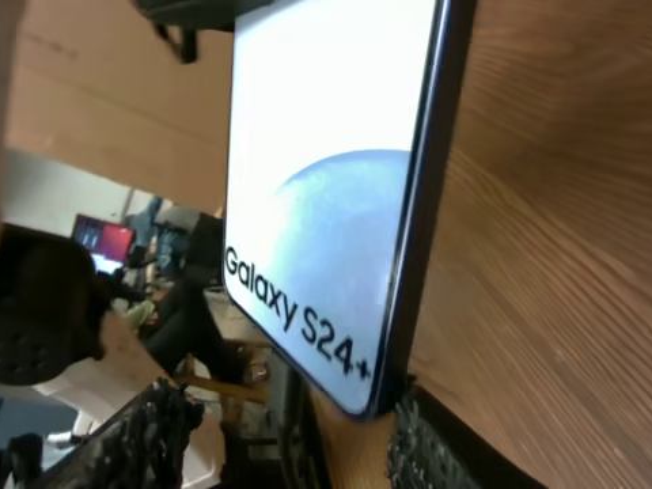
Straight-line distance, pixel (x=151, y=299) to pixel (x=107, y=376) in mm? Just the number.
1945
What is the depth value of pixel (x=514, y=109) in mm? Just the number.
422
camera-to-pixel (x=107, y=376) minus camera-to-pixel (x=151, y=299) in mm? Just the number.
-1805
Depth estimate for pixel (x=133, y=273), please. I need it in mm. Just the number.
2611
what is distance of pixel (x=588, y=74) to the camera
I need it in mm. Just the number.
362
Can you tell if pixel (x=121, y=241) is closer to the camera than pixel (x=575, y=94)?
no
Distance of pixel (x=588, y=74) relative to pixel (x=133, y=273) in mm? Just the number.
2658
